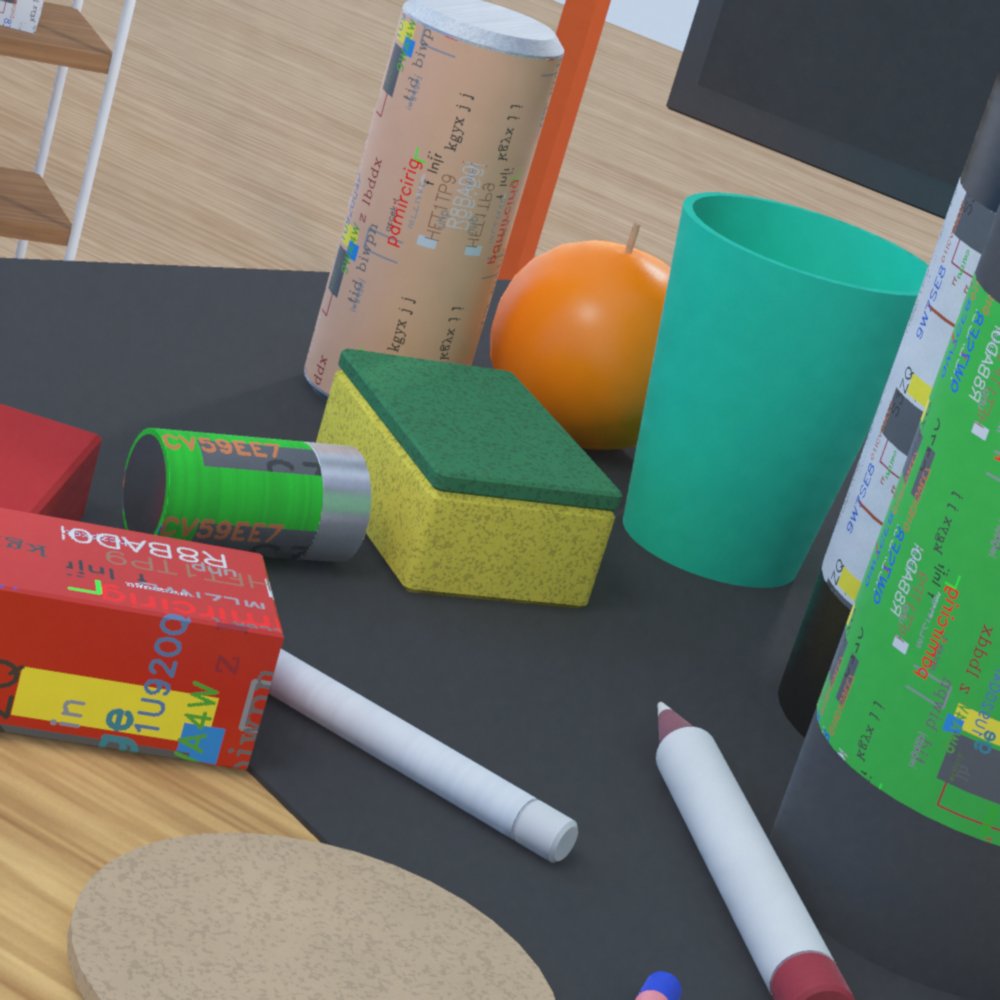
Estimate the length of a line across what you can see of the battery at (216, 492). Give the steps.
Actual size ≈ 6.8 cm
Endpoints: (123, 484), (370, 507)
Apparent size = √((370 - 123)² + (507 - 484)²) = 248 px
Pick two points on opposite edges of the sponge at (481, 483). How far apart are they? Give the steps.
Actual size ≈ 7.5 cm
Endpoints: (368, 468), (619, 503)
Apparent size = √((619 - 368)² + (503 - 468)²) = 253 px
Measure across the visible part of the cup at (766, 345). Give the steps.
Actual size ≈ 12.5 cm
Endpoints: (688, 571), (813, 211)
Apparent size = √((813 - 688)² + (571 - 211)²) = 381 px
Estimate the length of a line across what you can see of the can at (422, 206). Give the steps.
Actual size ≈ 5.2 cm
Endpoints: (353, 187), (510, 230)
Apparent size = √((510 - 353)² + (230 - 187)²) = 163 px
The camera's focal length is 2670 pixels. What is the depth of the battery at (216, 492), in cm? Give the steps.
Distance from the camera = focal length × actual size / apparent size = 2670 × 6.8 / 248 = 73.2 cm
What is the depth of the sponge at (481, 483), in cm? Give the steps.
Distance from the camera = focal length × actual size / apparent size = 2670 × 7.5 / 253 = 79.2 cm
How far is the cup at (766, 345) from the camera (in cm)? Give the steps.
Distance from the camera = focal length × actual size / apparent size = 2670 × 12.5 / 381 = 87.6 cm
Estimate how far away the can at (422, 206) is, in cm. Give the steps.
Distance from the camera = focal length × actual size / apparent size = 2670 × 5.2 / 163 = 85.2 cm
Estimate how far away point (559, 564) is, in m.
0.764
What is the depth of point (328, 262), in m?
3.557
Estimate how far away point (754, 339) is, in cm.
79.2
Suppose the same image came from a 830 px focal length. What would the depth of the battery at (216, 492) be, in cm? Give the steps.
Distance from the camera = focal length × actual size / apparent size = 830 × 6.8 / 248 = 22.8 cm
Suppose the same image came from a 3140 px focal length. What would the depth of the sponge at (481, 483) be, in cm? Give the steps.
Distance from the camera = focal length × actual size / apparent size = 3140 × 7.5 / 253 = 93.1 cm
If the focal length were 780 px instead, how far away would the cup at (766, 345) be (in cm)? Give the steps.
Distance from the camera = focal length × actual size / apparent size = 780 × 12.5 / 381 = 25.6 cm
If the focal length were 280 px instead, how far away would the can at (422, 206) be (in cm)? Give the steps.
Distance from the camera = focal length × actual size / apparent size = 280 × 5.2 / 163 = 8.9 cm
